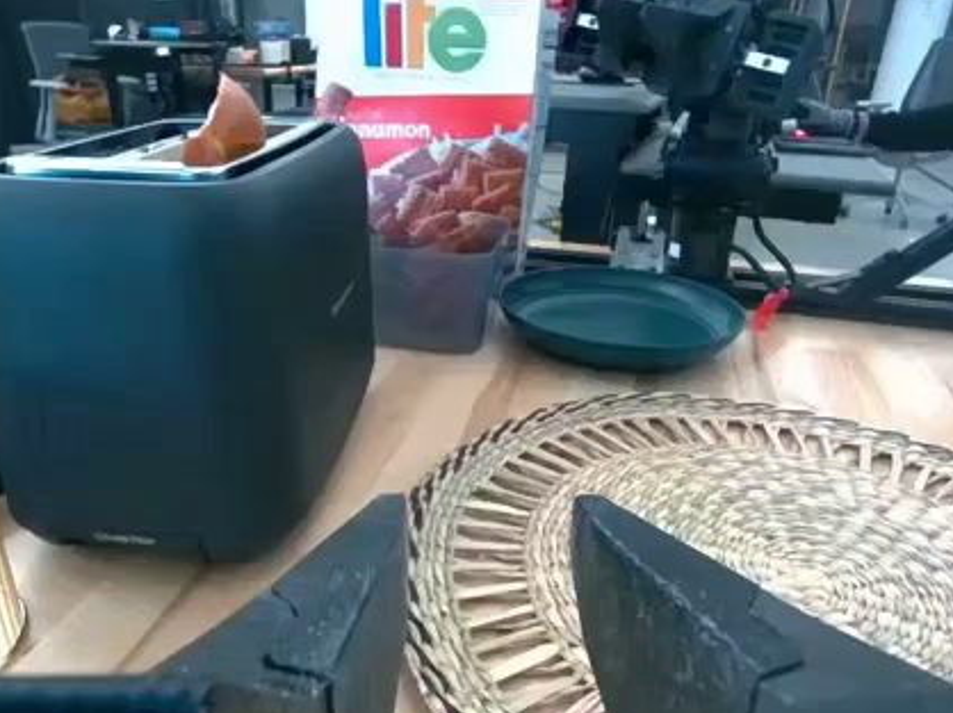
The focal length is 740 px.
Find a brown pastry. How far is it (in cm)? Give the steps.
Location: (229, 119)
Edge pixels: (206, 119), (258, 148)
Apparent size = √((258 - 206)² + (148 - 119)²) = 60 px
True size ≈ 2.7 cm
Depth = focal length × true size / apparent size = 740 × 2.7 / 60 = 33.3 cm
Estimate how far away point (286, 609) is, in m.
0.069
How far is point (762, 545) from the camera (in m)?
0.367
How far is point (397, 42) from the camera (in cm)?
62.9
